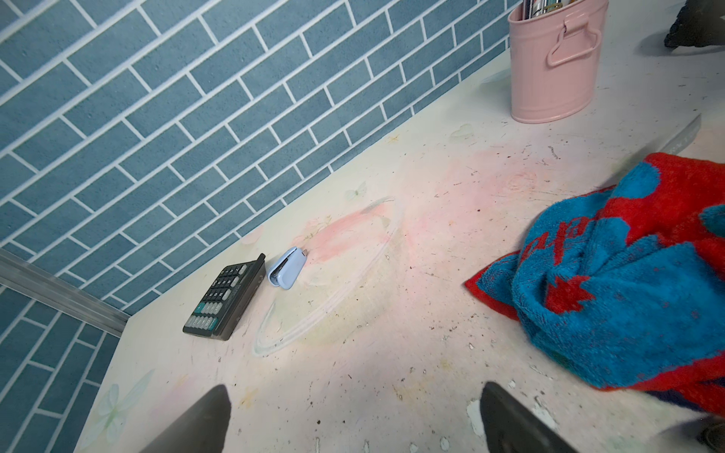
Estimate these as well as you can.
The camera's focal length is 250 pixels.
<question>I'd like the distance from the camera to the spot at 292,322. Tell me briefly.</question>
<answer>About 30.8 centimetres from the camera.</answer>
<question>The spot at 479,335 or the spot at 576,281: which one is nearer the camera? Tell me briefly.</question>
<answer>The spot at 576,281 is closer.</answer>
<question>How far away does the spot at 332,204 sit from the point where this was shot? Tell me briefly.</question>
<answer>Maybe 44.6 centimetres.</answer>
